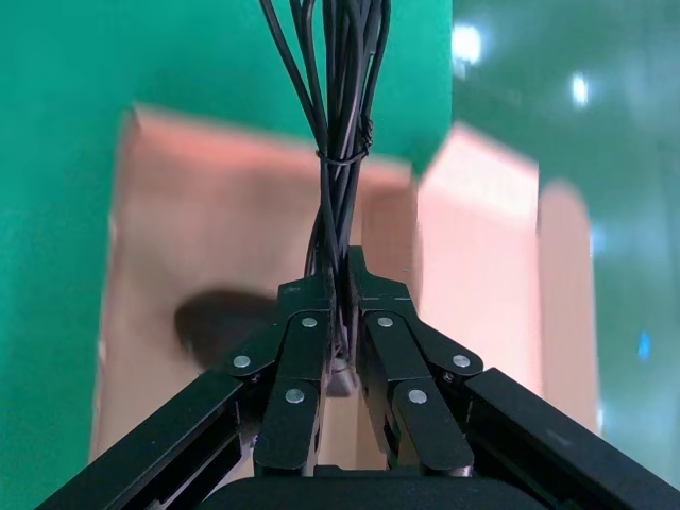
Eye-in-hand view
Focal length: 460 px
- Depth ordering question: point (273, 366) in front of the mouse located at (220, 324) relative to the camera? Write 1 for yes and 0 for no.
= 1
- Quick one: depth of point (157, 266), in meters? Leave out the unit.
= 0.260
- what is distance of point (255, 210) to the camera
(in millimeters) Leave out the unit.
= 296
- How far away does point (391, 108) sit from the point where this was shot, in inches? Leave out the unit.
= 14.8
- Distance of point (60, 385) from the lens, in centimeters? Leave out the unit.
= 22.7
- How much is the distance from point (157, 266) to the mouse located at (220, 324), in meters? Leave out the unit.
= 0.050
